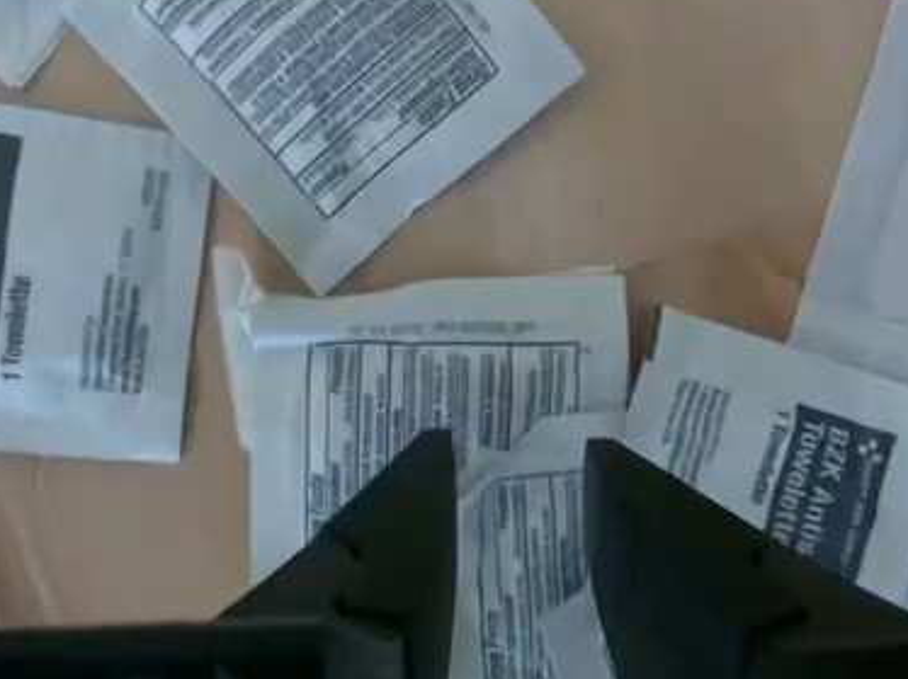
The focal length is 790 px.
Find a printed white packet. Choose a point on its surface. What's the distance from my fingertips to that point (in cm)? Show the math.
Where the fingertips would meet: pixel (531, 469), depth ≈ 11.0 cm
Printed white packet: pixel (477, 357), depth ≈ 12.1 cm
Ahead = object depth - fingertip depth = 12.1 - 11.0 = 1.1 cm
Right of the fingertips ≈ -0.7 cm
Down from the fingertips ≈ -1.5 cm
Total distance = √(ahead² + right² + down²) = √(1.1² + (-0.7)² + (-1.5)²) = 2.0 cm
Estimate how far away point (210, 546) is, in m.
0.12
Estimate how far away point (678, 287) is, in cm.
12.5
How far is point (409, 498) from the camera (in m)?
0.08
